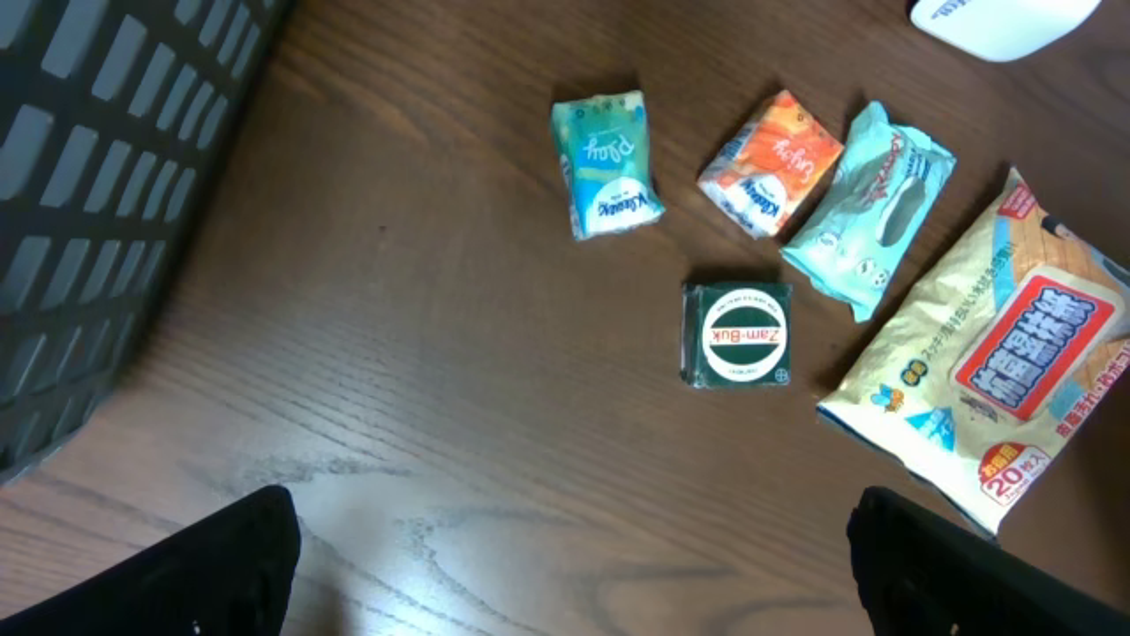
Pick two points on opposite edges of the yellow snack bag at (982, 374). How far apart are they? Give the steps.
Real size ≈ 17.1 cm
Edges: (908, 468), (1087, 245)
Apparent size = √((1087 − 908)² + (468 − 245)²) = 286 px
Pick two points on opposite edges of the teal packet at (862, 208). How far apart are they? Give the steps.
Real size ≈ 5.5 cm
Edges: (830, 191), (912, 236)
Apparent size = √((912 − 830)² + (236 − 191)²) = 94 px
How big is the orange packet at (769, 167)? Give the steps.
Real size ≈ 7.5 cm
Edges: (728, 214), (813, 118)
Apparent size = √((813 − 728)² + (214 − 118)²) = 128 px
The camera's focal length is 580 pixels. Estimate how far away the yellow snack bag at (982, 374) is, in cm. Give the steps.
Distance from the camera = focal length × real size / apparent size = 580 × 17.1 / 286 = 34.7 cm
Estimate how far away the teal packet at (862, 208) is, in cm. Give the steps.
Distance from the camera = focal length × real size / apparent size = 580 × 5.5 / 94 = 33.9 cm
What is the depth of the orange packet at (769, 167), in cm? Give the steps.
Distance from the camera = focal length × real size / apparent size = 580 × 7.5 / 128 = 34.0 cm
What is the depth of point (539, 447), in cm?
35.0
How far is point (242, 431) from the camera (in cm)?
31.8
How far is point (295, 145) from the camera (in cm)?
31.4
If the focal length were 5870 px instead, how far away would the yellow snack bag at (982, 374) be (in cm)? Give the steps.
Distance from the camera = focal length × real size / apparent size = 5870 × 17.1 / 286 = 351.0 cm
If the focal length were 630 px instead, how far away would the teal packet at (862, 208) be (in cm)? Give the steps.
Distance from the camera = focal length × real size / apparent size = 630 × 5.5 / 94 = 36.9 cm
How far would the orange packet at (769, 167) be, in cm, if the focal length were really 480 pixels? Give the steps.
Distance from the camera = focal length × real size / apparent size = 480 × 7.5 / 128 = 28.1 cm
